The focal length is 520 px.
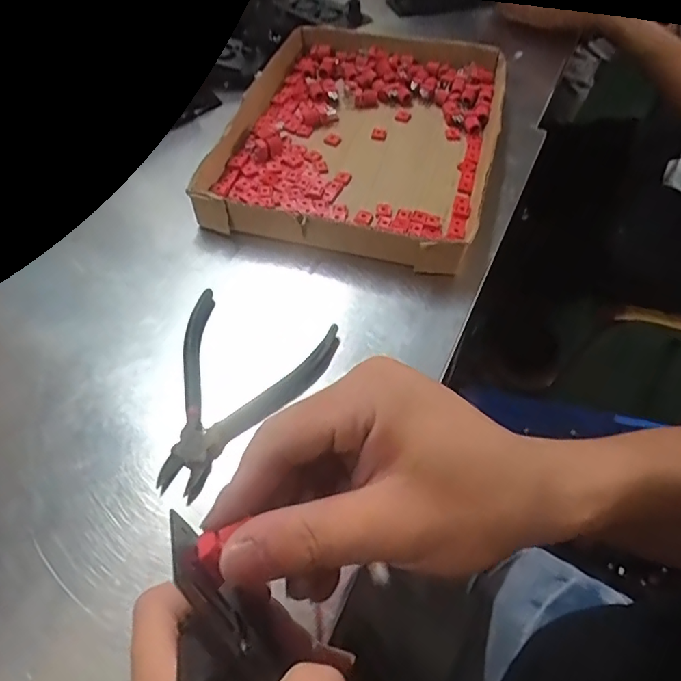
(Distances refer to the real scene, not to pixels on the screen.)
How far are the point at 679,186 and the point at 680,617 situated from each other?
624 mm

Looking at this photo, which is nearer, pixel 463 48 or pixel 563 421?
pixel 463 48

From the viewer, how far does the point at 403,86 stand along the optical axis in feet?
1.759

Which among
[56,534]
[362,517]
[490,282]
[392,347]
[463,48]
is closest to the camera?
[362,517]

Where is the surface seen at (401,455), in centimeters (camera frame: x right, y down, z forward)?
(2.1, 3.9, 17.8)

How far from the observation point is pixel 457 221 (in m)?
0.430

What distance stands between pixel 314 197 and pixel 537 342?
795 millimetres

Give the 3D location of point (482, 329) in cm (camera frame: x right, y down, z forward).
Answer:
(33.4, -2.7, 122.2)

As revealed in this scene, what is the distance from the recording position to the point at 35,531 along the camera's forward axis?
0.295 meters

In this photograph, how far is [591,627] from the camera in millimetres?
399

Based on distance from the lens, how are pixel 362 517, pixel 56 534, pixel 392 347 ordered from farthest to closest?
1. pixel 392 347
2. pixel 56 534
3. pixel 362 517

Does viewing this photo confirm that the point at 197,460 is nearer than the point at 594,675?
Yes

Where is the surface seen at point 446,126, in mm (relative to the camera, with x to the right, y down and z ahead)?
(104, -211, 512)

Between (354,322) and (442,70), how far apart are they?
1.164 feet

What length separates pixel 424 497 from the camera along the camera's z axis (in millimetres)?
174

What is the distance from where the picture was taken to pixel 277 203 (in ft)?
1.455

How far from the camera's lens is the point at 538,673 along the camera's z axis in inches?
16.35

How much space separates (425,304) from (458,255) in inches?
1.70

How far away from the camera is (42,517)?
0.985ft

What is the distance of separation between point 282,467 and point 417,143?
40.9cm

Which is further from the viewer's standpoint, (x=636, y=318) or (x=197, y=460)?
(x=636, y=318)

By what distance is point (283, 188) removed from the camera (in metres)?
0.454

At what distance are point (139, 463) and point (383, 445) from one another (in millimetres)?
196
